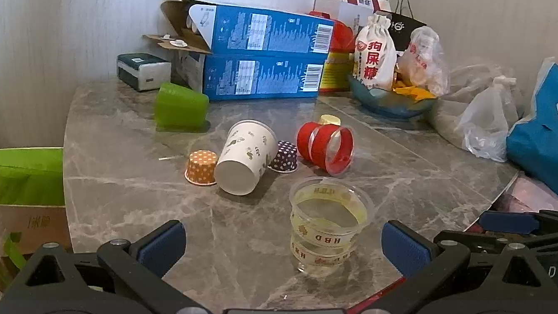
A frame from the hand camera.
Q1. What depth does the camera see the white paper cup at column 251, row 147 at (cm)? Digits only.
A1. 38.3

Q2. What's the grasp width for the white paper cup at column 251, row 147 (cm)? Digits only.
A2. 5.8

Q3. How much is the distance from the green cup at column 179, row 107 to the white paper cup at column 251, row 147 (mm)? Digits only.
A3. 194

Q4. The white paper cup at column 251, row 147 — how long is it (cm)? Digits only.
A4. 10.2

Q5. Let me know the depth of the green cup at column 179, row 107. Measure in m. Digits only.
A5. 0.503

